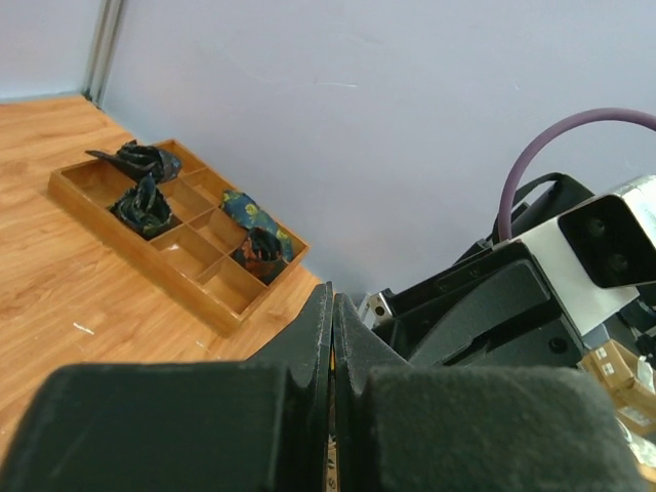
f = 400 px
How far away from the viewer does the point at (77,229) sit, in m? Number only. 0.580
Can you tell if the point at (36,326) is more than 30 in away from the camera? no
